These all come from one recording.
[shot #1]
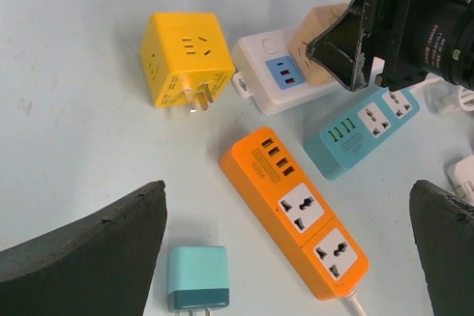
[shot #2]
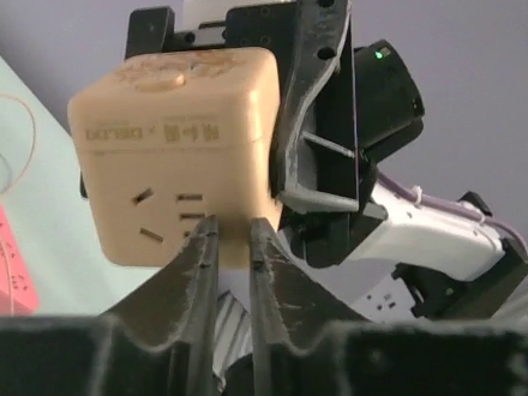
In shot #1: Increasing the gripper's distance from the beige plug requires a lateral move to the left.
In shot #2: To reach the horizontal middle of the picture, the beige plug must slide right.
